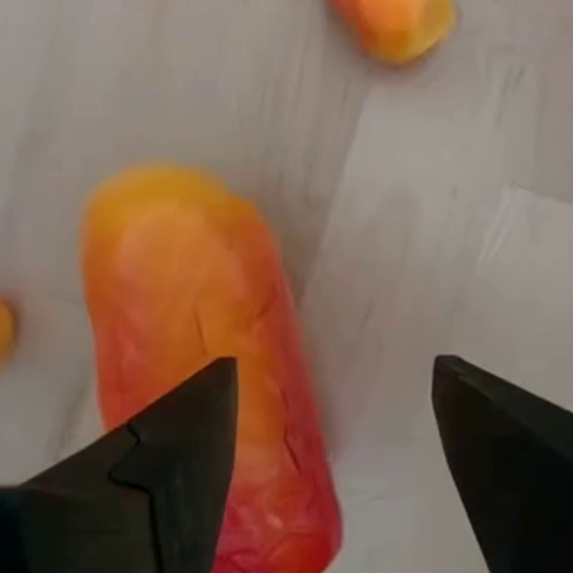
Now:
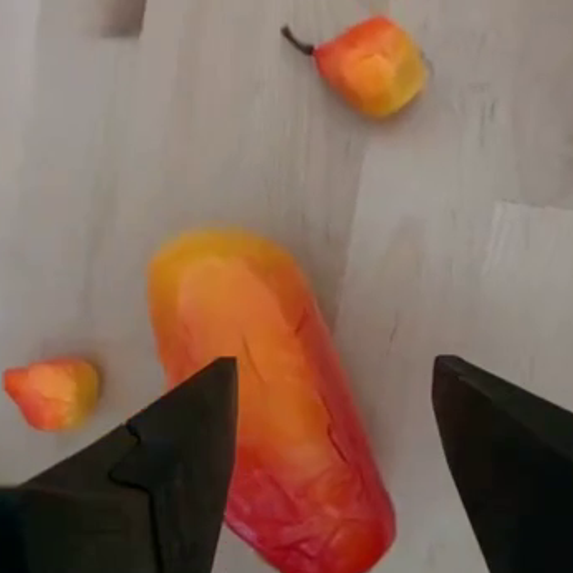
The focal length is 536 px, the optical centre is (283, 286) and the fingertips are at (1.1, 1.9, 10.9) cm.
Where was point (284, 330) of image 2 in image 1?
[245, 307]
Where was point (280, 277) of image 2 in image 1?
[247, 244]
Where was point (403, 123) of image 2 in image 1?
[415, 73]
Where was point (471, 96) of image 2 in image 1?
[498, 57]
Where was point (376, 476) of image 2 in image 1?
[329, 484]
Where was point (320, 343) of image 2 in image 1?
[286, 326]
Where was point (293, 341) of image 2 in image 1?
[256, 322]
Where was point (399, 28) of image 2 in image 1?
out of view
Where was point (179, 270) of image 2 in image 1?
[124, 216]
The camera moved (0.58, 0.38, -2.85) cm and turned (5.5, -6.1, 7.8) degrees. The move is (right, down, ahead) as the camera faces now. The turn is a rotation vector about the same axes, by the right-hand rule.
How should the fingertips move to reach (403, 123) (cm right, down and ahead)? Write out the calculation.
Match in image 1: (415, 73)
Lens distortion: small
With the camera's turn undone = (415, 73) rotated by (-5.5, 6.1, -7.8) degrees = (445, 106)
Disparity in x = 445 - 403 = 42 px
Pixels from centre = 445 - 283 = 162 px
Depth = (focal length · move right - pixels from centre · move ahead) / disparity = (536 · 0.58 - 162 · (-2.85)) / 42 = (310.88 - (-461.7)) / 42 = 772.58 / 42 = 18.4 cm
Right of the camera = (x - centre x) · depth / focal length = (403 - 283) · 18.4 / 536 = 4.1 cm
Down from the camera = (y - centre y) · depth / focal length = (123 - 286) · 18.4 / 536 = -5.6 cm
Offset = (right, down, depth) - fingertips = (4.1, -5.6, 18.4) - (1.1, 1.9, 10.9) = (3.0, -7.5, 7.5) cm
Is that point where the fingertips would close? no
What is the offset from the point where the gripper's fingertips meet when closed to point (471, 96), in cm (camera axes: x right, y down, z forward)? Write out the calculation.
Match in image 1: (498, 57)
Lens distortion: small
With the camera's turn undone = (498, 57) rotated by (-5.5, 6.1, -7.8) degrees = (527, 76)
Disparity in x = 527 - 471 = 56 px
Pixels from centre = 527 - 283 = 244 px
Depth = (focal length · move right - pixels from centre · move ahead) / disparity = (536 · 0.58 - 244 · (-2.85)) / 56 = (310.88 - (-695.4)) / 56 = 1006.28 / 56 = 18.0 cm
Right of the camera = (x - centre x) · depth / focal length = (471 - 283) · 18.0 / 536 = 6.3 cm
Down from the camera = (y - centre y) · depth / focal length = (96 - 286) · 18.0 / 536 = -6.4 cm
Offset = (right, down, depth) - fingertips = (6.3, -6.4, 18.0) - (1.1, 1.9, 10.9) = (5.2, -8.3, 7.1) cm
Is that point where the fingertips would close? no
